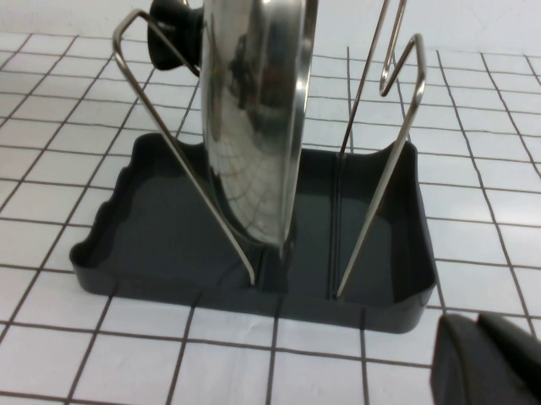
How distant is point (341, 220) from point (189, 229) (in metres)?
0.11

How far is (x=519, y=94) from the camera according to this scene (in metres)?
0.51

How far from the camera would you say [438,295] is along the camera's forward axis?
326 millimetres

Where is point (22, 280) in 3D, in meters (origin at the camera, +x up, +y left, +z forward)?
(-0.041, 0.152, 0.318)

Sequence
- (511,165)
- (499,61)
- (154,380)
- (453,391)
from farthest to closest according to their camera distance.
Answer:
(499,61) > (511,165) > (154,380) > (453,391)

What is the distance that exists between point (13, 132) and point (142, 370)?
256 millimetres

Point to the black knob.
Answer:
(174,30)

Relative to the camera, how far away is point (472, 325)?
108mm

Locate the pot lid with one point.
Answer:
[254,118]

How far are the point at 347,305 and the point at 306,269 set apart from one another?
4.9 centimetres

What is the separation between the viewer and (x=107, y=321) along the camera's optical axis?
0.30 m

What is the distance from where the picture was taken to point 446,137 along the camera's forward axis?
0.46 meters

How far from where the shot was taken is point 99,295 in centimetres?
31.4

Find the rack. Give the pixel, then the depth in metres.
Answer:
(254, 286), 0.315 metres

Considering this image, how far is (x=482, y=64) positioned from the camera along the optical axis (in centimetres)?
55.3

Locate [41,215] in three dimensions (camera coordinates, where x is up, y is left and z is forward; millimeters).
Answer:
(-1, 158, 359)

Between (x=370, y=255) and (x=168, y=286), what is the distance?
0.14 meters

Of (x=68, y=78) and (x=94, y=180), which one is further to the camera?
(x=68, y=78)

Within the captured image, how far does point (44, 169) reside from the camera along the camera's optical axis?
39.5 cm

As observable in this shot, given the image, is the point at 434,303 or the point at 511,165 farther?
the point at 511,165
